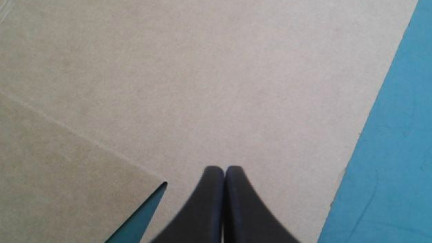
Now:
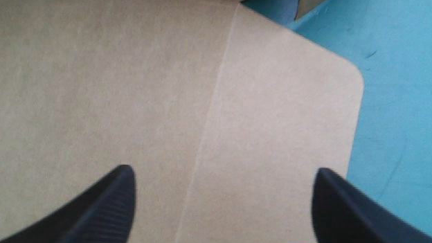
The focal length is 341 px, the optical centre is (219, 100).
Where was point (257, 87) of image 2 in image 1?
[233, 115]
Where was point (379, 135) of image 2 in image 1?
[349, 172]
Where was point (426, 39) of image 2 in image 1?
[397, 81]
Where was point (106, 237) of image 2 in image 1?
on the gripper
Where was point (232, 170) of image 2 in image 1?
hidden
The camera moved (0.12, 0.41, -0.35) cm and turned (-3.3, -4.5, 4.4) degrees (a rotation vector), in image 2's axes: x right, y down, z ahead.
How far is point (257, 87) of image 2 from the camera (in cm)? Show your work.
In image 1: (233, 115)
Lens distortion: small
Corrected for the turn = (233, 115) rotated by (3.3, 4.5, -4.4) degrees = (260, 93)
Disparity in y = 93 - 87 = 6 px, too small to triangulate
Depth: about 23.9 cm
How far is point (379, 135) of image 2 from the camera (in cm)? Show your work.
In image 1: (349, 172)
Lens distortion: small
Corrected for the turn = (349, 172) rotated by (3.3, 4.5, -4.4) degrees = (384, 142)
Disparity in y = 142 - 135 = 7 px, too small to triangulate
Depth: about 22.4 cm
